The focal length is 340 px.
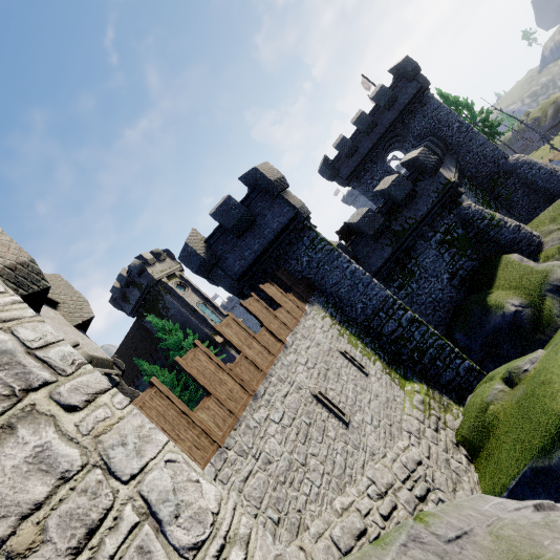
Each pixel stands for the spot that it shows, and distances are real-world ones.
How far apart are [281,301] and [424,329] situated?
8144mm

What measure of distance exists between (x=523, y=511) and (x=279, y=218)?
13738mm

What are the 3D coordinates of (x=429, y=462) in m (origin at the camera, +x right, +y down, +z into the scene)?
(4.99, 6.14, 11.56)

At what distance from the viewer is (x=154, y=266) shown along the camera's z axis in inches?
1638

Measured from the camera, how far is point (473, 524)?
19.8 ft

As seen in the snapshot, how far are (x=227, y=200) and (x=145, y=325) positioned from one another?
33856mm

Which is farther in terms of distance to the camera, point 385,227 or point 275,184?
point 385,227

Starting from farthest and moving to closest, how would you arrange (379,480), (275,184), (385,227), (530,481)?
(385,227) → (275,184) → (530,481) → (379,480)

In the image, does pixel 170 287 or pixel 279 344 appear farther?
pixel 170 287

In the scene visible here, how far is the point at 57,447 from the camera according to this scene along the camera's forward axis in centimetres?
204

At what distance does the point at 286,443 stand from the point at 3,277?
734 cm

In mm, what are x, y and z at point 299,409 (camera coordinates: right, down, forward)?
(555, 3822, 9993)

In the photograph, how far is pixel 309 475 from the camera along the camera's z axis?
27.8ft

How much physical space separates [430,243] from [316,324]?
13.0 m

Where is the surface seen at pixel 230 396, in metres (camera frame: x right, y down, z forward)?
(-1.31, 3.02, 8.68)

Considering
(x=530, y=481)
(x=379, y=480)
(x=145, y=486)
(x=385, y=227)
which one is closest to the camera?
(x=145, y=486)

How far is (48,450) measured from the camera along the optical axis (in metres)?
2.00

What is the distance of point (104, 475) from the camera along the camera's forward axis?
2090mm

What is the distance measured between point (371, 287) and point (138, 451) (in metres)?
16.2

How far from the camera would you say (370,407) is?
12.5 meters

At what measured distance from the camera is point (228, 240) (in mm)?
17023

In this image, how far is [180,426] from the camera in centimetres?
723
